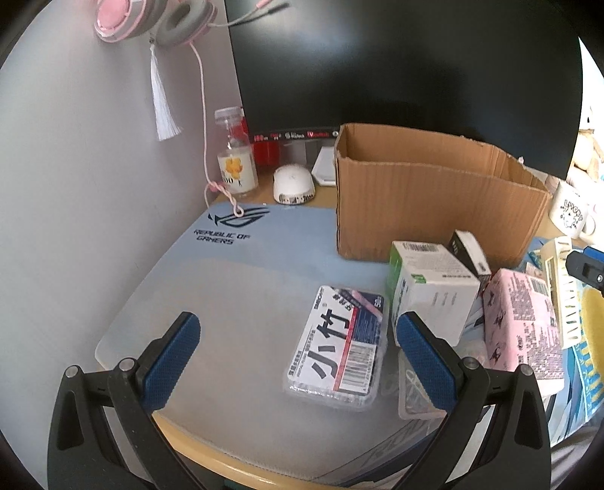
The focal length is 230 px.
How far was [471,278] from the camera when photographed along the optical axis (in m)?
0.110

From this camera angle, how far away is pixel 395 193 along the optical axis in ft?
0.541

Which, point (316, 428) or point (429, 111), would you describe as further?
point (429, 111)

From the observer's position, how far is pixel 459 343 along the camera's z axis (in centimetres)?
14.2

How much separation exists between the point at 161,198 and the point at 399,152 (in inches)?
13.27

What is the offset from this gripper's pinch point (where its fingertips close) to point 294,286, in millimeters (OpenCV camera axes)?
(-4, 1, 81)

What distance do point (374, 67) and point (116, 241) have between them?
0.383m

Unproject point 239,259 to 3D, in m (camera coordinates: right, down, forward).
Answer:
(-0.065, 0.013, 0.248)

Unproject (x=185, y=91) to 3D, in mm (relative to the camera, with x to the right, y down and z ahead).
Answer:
(-172, -236, 265)

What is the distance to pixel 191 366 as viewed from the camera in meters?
0.153

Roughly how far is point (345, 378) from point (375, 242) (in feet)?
0.411

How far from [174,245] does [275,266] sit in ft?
0.505

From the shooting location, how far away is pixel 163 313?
0.195 m

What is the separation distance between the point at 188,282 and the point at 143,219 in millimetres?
124

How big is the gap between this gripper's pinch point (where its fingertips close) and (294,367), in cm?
3.6

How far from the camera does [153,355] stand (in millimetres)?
65

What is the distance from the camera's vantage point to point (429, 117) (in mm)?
239

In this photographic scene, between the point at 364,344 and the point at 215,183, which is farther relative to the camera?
the point at 215,183

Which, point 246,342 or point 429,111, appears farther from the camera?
point 429,111

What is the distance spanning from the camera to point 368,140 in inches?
10.88

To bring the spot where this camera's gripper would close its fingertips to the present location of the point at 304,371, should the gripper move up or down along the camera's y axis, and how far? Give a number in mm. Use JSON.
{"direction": "down", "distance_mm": 36}

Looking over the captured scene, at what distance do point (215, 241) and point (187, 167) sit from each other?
141mm

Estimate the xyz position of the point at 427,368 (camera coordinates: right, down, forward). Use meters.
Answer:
(0.048, 0.046, 0.069)

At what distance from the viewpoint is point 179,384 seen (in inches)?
5.49

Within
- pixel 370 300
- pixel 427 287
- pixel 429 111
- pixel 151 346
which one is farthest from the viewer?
pixel 429 111

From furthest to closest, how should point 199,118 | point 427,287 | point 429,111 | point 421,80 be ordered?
point 199,118 > point 429,111 > point 421,80 > point 427,287

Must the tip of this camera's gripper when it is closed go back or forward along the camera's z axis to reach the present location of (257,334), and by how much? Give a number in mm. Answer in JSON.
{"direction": "forward", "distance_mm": 44}
